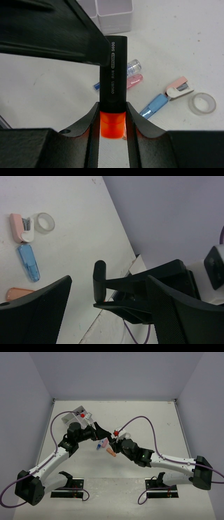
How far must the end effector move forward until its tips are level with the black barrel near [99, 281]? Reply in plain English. Roughly 25 mm ahead of the tips.
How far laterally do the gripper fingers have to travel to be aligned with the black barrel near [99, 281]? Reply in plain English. Around 12 mm left.
